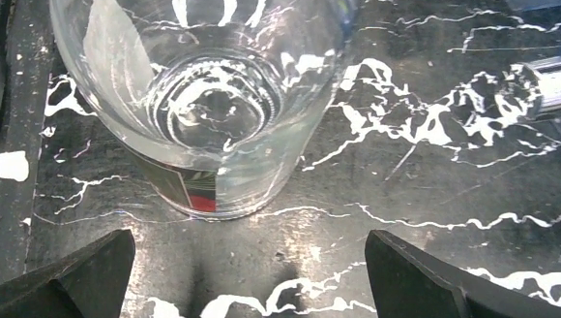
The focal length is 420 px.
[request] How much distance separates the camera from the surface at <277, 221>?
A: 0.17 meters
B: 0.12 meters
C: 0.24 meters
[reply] C
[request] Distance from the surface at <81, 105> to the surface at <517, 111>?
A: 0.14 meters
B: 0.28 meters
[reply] B
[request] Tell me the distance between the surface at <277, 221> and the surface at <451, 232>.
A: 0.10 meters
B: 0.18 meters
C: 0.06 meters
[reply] A
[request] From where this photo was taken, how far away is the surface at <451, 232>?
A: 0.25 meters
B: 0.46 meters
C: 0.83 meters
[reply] A
